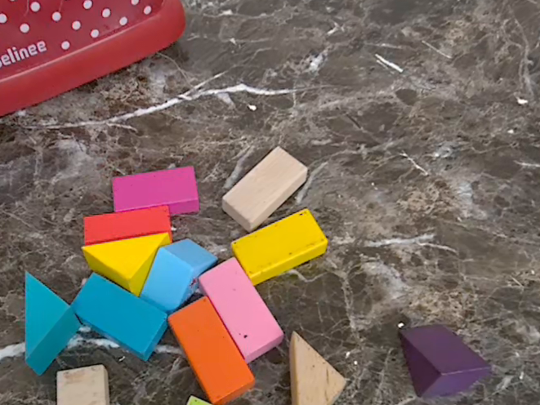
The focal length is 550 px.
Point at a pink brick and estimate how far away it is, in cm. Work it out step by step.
Pixel: (252, 327)
Edge pixels: (215, 267), (267, 350)
Span in the image = √((267 - 215)² + (350 - 267)²) = 98 px
Physical span ≈ 6.1 cm
Distance from the camera = focal length · physical span / span in the image = 550 · 6.1 / 98 = 34.2 cm
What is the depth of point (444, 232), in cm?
37.9
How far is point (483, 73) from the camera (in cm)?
43.7
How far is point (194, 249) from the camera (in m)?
0.375
